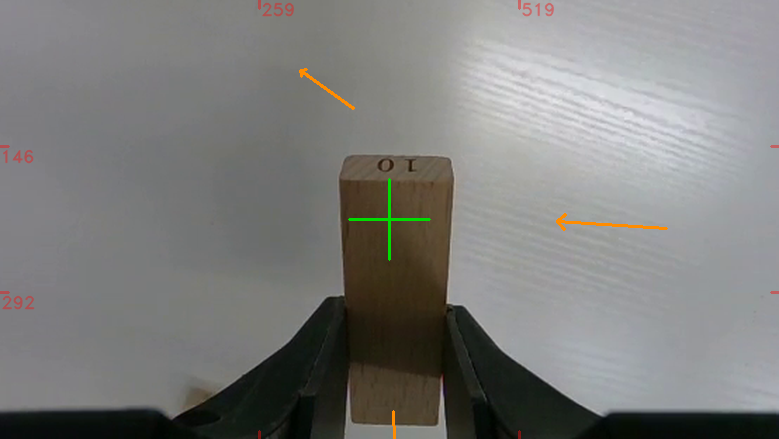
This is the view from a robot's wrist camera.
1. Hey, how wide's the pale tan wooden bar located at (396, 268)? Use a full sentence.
To grasp the pale tan wooden bar located at (396, 268), the gripper must open about 2.3 cm.
